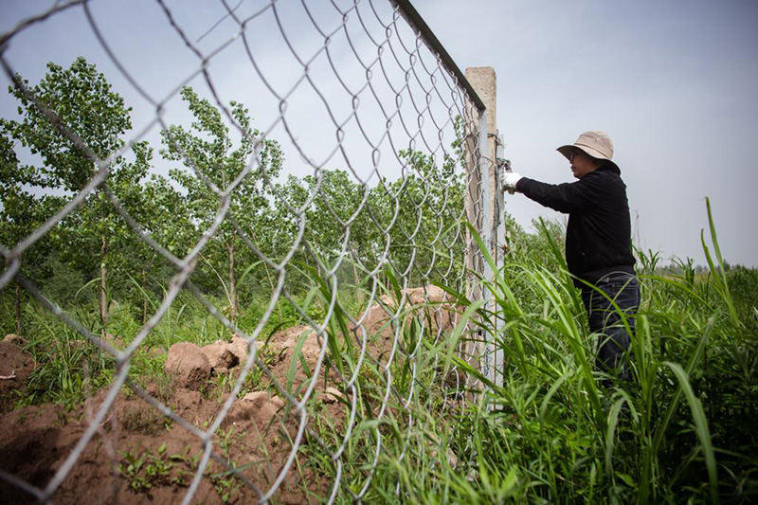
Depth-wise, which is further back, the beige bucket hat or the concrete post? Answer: The beige bucket hat.
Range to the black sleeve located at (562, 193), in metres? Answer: 2.99 m.
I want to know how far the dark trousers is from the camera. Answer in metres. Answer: 2.74 m.
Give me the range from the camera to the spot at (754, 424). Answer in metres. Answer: 1.50 m.
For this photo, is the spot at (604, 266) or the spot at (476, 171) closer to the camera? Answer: The spot at (476, 171).
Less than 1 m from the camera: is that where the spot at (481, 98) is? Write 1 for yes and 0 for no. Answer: 0
